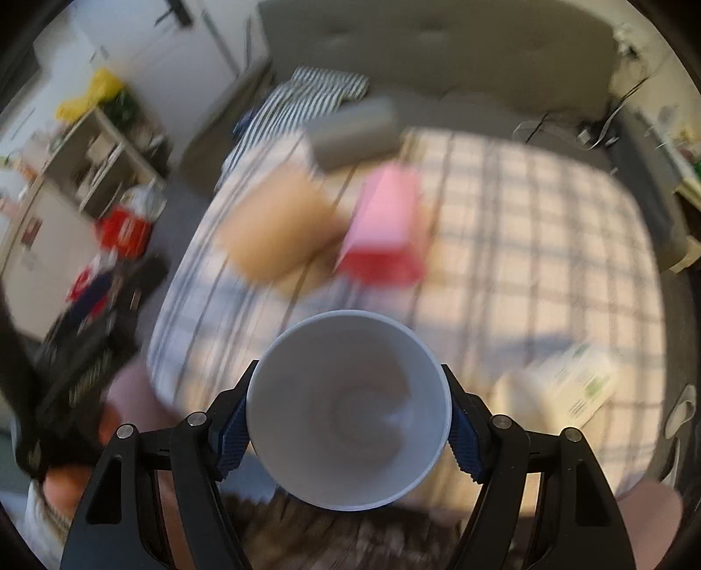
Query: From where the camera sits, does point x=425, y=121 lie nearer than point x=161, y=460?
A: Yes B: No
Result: B
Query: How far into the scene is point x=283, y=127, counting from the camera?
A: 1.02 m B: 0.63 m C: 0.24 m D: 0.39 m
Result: B
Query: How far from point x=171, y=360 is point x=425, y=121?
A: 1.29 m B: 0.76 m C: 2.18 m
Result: B
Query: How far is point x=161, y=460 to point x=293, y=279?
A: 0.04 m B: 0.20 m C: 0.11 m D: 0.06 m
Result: B
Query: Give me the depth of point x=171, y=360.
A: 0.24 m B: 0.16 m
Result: A
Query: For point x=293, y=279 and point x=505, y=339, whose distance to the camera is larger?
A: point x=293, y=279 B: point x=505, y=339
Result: A
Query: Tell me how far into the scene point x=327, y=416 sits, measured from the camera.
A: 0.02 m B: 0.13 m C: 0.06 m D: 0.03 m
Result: B
